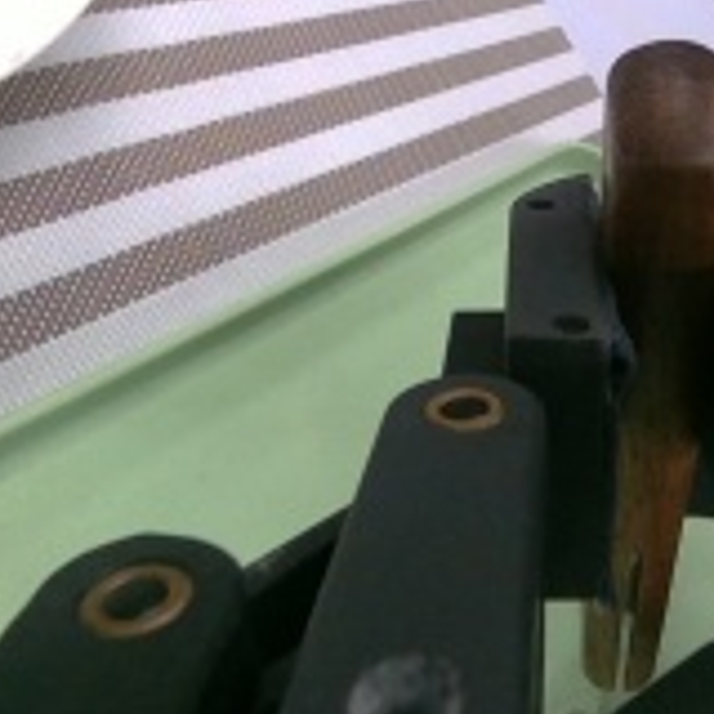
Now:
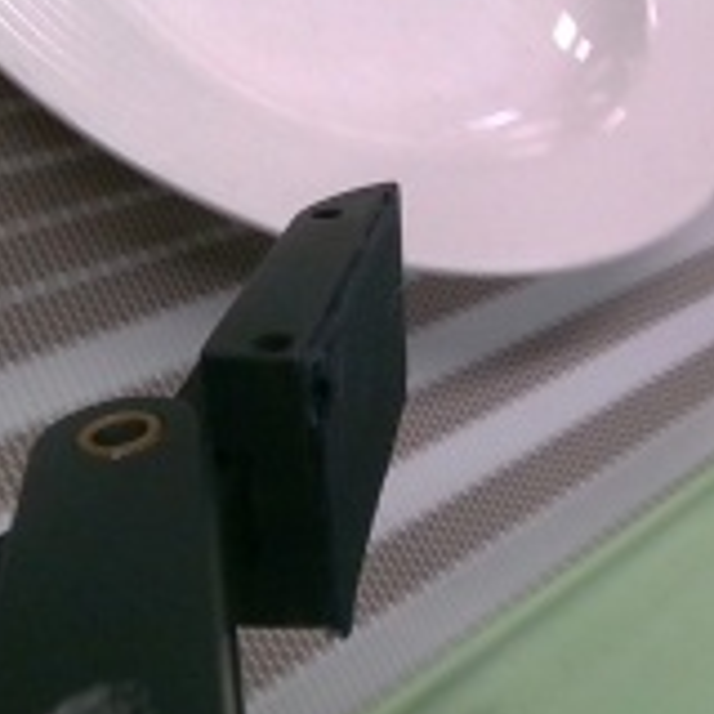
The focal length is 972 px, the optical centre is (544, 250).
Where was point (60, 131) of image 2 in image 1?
out of view
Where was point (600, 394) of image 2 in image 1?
out of view
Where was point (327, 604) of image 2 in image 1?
on the gripper
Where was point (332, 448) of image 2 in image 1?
on the gripper
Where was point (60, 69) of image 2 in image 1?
out of view
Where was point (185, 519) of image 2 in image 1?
on the gripper
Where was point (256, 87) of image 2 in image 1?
out of view
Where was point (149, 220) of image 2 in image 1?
out of view
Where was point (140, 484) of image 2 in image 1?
on the gripper
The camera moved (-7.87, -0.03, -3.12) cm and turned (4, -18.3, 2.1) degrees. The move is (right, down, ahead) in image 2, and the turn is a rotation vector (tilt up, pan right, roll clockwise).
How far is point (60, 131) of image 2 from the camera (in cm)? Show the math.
Match in image 1: out of view, so can't triangulate
Depth ≈ 19.0 cm
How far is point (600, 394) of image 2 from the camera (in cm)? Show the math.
Match in image 1: out of view, so can't triangulate
Depth ≈ 22.4 cm
